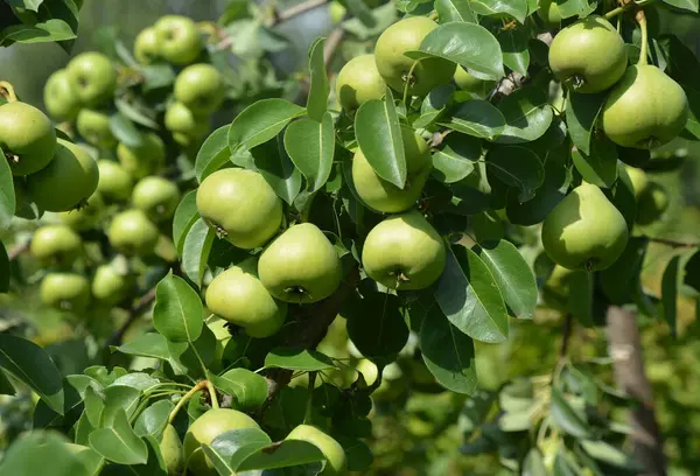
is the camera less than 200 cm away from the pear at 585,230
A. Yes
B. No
A.
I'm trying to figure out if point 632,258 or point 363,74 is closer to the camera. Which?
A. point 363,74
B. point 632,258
A.
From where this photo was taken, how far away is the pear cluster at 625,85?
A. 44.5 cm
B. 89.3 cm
B.
